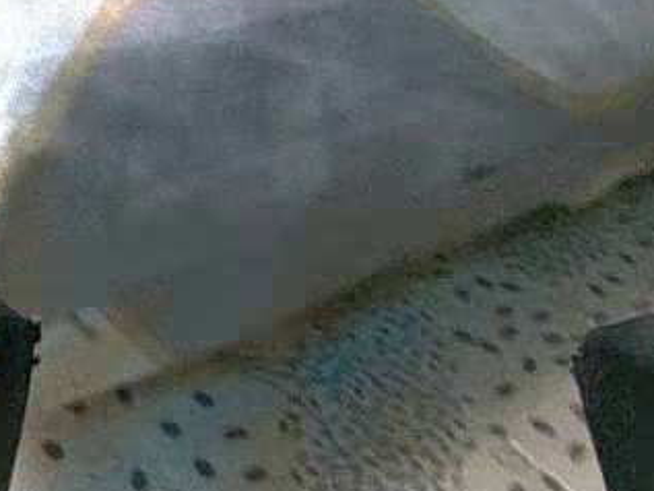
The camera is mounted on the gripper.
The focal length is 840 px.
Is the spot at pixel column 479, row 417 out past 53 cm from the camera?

no

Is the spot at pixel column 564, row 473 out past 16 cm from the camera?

yes

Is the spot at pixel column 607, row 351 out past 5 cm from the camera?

yes

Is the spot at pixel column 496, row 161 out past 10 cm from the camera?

yes

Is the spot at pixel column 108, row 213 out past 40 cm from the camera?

no

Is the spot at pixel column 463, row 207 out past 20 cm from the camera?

yes

